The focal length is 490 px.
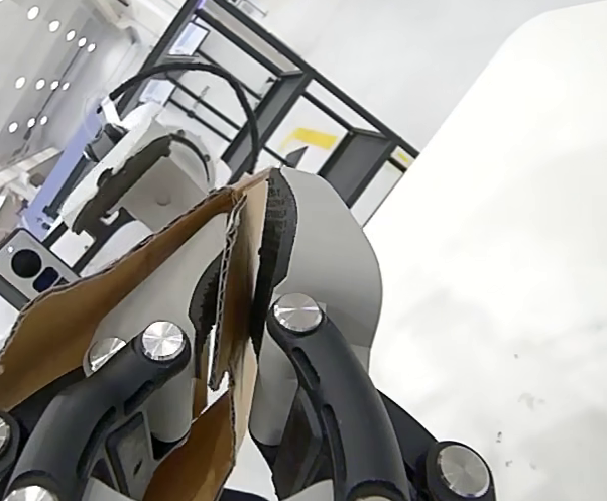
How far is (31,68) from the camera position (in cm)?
531.0

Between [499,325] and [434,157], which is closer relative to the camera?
[499,325]

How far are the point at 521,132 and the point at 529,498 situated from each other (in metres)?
0.367

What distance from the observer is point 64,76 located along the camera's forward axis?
18.129 ft

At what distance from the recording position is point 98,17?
5411mm

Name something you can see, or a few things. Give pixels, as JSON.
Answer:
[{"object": "carton", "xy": [105, 292]}]

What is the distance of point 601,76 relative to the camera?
511 millimetres

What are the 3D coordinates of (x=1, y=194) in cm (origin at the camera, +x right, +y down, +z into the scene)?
(-374.6, -61.1, 529.2)

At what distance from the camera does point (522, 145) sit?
553 millimetres

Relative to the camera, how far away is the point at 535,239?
475 mm

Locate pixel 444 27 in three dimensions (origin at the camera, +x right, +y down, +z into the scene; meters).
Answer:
(0.678, -1.103, 2.489)

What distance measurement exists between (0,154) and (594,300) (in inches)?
261.39

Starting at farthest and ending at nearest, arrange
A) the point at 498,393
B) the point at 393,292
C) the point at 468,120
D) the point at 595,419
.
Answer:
the point at 468,120 → the point at 393,292 → the point at 498,393 → the point at 595,419

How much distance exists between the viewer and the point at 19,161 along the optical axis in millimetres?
5526

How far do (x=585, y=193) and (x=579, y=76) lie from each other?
0.527ft

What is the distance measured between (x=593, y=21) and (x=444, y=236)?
0.296 meters

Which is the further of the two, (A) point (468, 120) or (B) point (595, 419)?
(A) point (468, 120)

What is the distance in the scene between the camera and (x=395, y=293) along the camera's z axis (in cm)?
59.2
